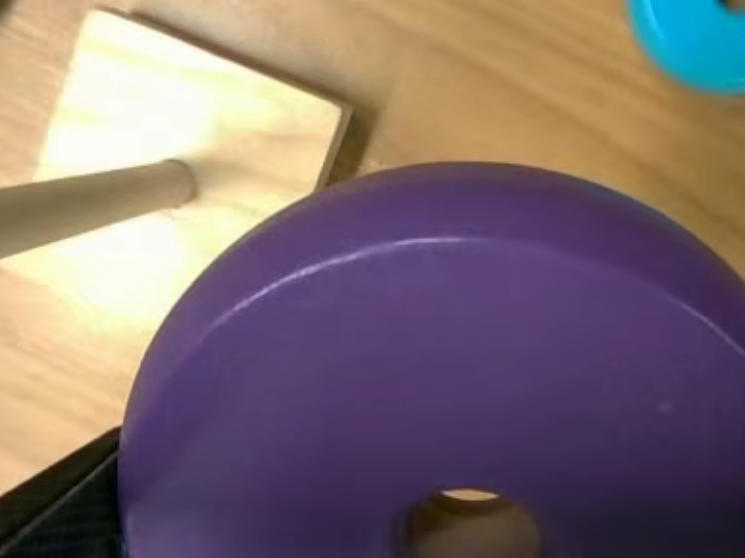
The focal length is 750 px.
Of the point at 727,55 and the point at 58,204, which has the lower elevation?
the point at 727,55
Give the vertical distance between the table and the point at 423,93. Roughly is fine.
0 centimeters
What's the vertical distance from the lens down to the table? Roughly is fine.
24 centimeters
